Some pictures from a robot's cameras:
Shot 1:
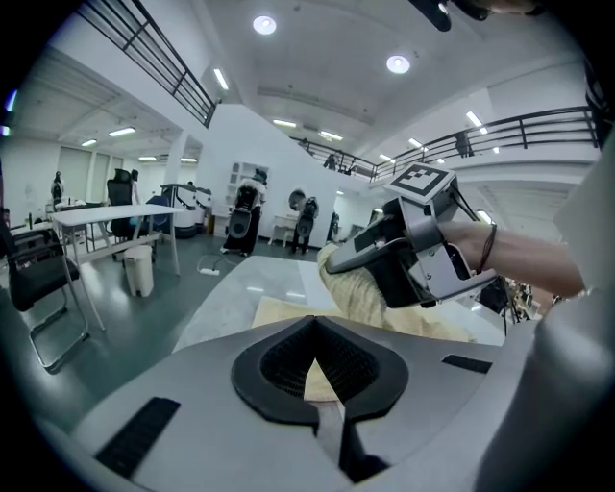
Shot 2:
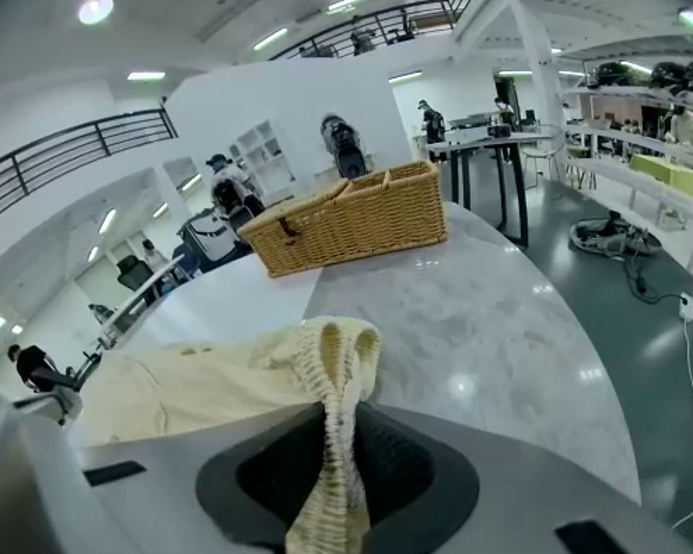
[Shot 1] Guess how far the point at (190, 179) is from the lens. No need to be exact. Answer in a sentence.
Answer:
I'd estimate 4.5m.
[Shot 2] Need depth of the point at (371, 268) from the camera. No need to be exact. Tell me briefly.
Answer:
Roughly 0.3m from the viewpoint.
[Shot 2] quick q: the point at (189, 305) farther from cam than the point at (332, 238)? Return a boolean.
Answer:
True
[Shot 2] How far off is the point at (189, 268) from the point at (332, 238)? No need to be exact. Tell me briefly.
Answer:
3.4m or so.
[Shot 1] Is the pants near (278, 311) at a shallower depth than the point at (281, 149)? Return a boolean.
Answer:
True
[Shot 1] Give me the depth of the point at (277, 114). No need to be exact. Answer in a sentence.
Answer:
The point at (277, 114) sits about 6.0m away.
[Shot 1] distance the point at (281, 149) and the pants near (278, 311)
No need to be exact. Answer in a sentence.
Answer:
That's roughly 4.2m.
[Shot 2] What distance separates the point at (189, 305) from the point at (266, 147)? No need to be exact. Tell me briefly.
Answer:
About 3.8m, straight-line.
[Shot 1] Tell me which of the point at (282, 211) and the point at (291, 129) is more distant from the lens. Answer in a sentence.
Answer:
I'd go with the point at (291, 129).
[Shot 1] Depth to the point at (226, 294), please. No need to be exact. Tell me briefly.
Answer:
About 0.3m.
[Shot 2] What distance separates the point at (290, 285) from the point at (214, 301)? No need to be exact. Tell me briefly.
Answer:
roughly 0.2m
